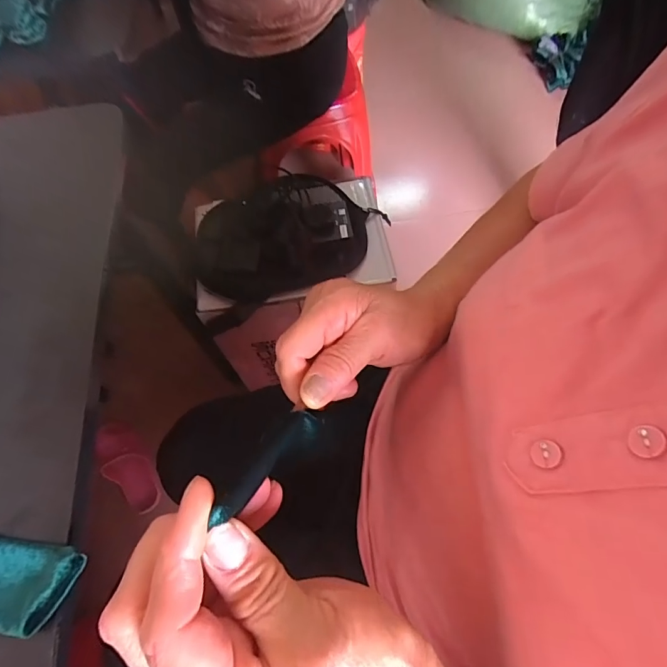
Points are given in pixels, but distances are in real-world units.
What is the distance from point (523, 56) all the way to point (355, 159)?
3.112 feet

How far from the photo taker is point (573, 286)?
0.202 meters

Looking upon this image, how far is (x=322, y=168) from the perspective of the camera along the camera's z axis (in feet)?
4.321

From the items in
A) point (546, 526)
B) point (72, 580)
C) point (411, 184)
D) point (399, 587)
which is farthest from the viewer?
point (411, 184)

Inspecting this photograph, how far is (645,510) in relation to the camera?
0.521 ft

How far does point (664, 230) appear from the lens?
17.5 cm

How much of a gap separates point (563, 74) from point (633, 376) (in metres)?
1.685

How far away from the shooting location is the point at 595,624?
0.519ft

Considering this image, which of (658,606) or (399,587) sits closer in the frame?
(658,606)

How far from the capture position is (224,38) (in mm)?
711

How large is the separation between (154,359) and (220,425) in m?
0.686

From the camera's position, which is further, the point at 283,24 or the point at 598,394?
the point at 283,24

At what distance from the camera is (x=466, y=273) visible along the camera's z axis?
0.314 m

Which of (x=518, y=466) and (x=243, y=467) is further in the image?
(x=243, y=467)

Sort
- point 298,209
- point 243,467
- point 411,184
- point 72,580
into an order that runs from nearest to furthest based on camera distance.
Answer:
1. point 72,580
2. point 243,467
3. point 298,209
4. point 411,184

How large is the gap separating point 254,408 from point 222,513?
1.497 ft

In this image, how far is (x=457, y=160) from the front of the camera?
1.614 m

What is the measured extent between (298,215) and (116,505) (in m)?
0.760

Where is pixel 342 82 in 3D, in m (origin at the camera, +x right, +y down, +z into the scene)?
(0.018, -0.526, 0.876)

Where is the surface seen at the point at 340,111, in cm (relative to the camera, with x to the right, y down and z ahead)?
(1.3, -49.0, 92.3)

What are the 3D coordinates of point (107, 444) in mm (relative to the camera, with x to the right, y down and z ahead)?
(-537, 262, 976)

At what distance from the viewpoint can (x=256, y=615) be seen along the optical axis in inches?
5.85

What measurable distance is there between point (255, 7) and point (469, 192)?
48.53 inches
